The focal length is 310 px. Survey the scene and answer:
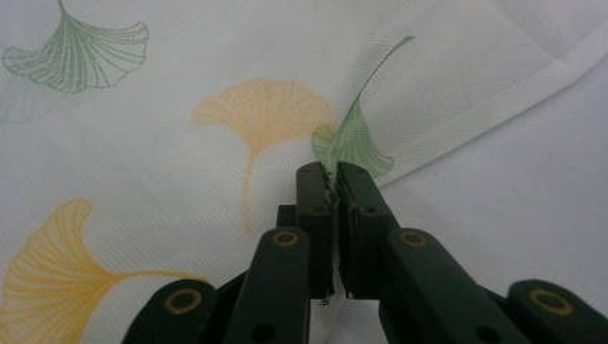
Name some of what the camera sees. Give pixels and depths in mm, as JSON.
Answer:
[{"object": "green leaf", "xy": [354, 141], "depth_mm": 125}, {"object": "cloth", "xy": [215, 144], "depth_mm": 132}]

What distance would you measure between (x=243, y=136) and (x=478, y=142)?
103 mm

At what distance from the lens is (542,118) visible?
0.142m

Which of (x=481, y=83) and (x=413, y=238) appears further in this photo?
(x=481, y=83)

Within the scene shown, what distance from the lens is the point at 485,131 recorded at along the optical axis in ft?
0.457

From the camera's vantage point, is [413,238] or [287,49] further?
[287,49]

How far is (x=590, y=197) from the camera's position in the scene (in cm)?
13.1

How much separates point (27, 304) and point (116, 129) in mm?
71

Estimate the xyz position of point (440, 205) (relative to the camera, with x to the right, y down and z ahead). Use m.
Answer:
(0.057, 0.014, 0.129)

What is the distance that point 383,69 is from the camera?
0.478 feet

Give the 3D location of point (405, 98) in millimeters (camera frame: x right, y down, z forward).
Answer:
(46, -33, 141)

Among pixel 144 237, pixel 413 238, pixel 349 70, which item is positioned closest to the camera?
pixel 413 238

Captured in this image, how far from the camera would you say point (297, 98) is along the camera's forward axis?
0.140 meters

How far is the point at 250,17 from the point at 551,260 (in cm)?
16.7

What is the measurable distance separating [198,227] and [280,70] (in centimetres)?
7.8

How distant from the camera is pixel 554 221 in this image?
0.421 ft

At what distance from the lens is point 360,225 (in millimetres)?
74

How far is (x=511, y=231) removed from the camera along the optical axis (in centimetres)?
12.7
